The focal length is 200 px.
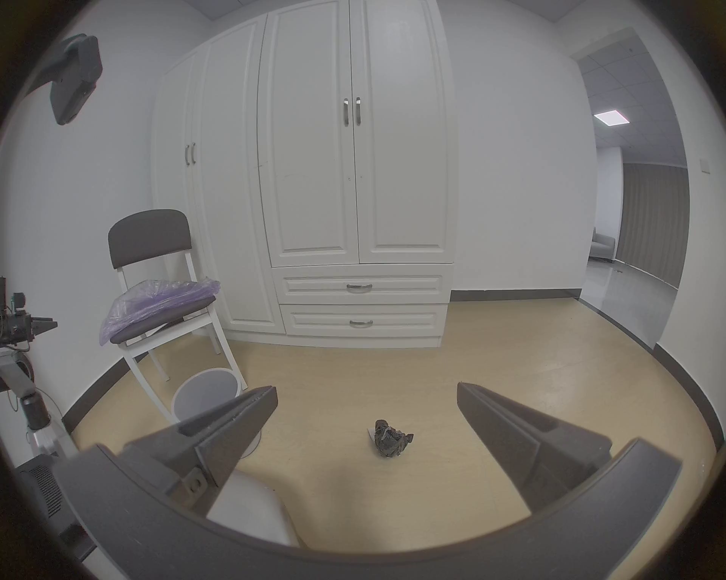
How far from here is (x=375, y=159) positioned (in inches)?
25.14

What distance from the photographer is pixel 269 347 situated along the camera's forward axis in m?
0.999

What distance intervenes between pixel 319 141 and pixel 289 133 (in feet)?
0.441

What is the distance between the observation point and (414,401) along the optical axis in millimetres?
668

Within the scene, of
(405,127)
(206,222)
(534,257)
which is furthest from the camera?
(534,257)

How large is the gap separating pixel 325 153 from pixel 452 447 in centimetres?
110.5

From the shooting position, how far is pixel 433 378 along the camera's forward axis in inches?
30.24

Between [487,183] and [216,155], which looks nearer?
[216,155]

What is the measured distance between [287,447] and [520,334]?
4.332 feet

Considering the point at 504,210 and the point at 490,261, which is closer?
the point at 504,210

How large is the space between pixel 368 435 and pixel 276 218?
2.891ft

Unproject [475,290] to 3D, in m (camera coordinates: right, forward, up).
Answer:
(0.869, 1.397, -0.002)

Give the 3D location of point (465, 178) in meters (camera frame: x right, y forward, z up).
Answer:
(0.673, 1.096, 0.744)

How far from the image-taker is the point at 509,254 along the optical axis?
4.139 feet

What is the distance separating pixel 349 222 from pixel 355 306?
36.5cm

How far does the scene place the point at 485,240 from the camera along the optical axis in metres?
1.244

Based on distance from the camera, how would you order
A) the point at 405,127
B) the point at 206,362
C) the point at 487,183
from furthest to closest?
the point at 487,183 → the point at 206,362 → the point at 405,127

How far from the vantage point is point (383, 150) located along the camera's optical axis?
623mm

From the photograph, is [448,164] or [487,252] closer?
[448,164]

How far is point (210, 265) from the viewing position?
845 mm

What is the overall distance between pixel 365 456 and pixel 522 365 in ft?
2.705

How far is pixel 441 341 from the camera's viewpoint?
93.3 cm

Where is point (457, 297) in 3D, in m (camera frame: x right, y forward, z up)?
(0.731, 1.427, -0.055)
